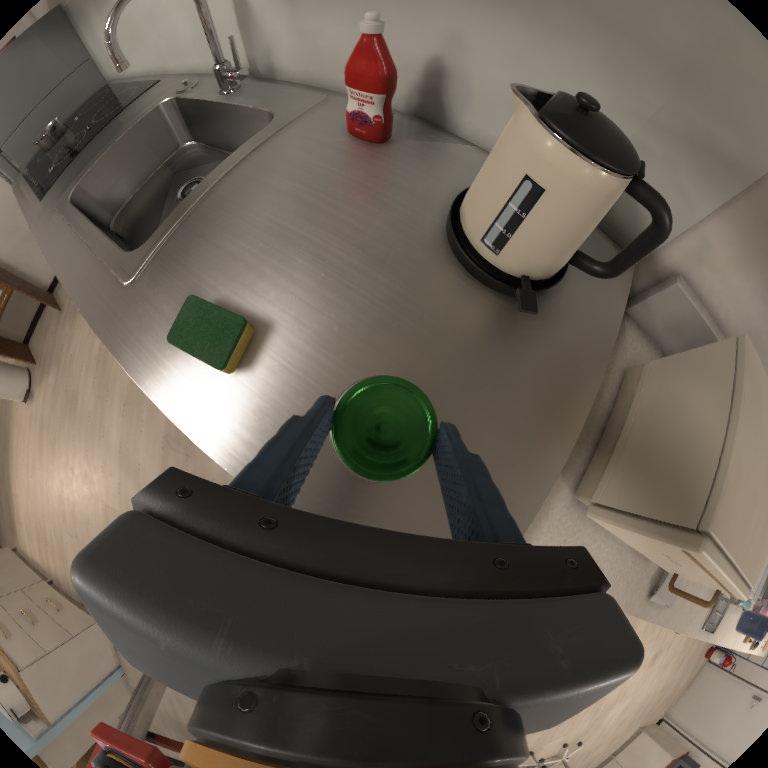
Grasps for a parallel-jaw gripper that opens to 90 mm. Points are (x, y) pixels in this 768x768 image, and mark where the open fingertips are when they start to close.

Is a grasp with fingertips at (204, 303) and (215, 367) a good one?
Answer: No

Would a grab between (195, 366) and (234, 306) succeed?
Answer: Yes

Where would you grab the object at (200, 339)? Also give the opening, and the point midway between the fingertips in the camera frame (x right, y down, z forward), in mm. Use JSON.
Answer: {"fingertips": [[197, 368], [229, 304]], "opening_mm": 87, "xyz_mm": [-205, -58, 331]}

